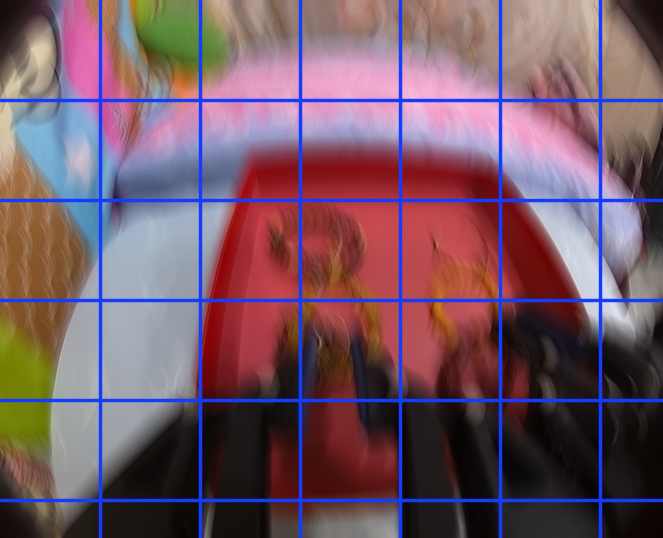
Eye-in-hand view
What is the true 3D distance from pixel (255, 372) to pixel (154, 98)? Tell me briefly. The estimated distance from pixel (154, 98) to pixel (255, 372) is 21.5 inches.
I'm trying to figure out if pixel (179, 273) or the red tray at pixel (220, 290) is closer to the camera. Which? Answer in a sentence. Between pixel (179, 273) and the red tray at pixel (220, 290), the one closer to the camera is the red tray at pixel (220, 290).
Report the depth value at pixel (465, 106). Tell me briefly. The photo places pixel (465, 106) at a depth of 15.6 inches.
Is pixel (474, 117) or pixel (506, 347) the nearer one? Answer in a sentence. Of pixel (474, 117) and pixel (506, 347), the lower depth value goes to pixel (506, 347).
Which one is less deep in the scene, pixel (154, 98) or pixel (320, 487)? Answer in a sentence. When pixel (154, 98) and pixel (320, 487) are compared by distance to the camera, the closer is pixel (320, 487).
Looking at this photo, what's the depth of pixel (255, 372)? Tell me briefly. Pixel (255, 372) sits 5.7 inches from the camera.
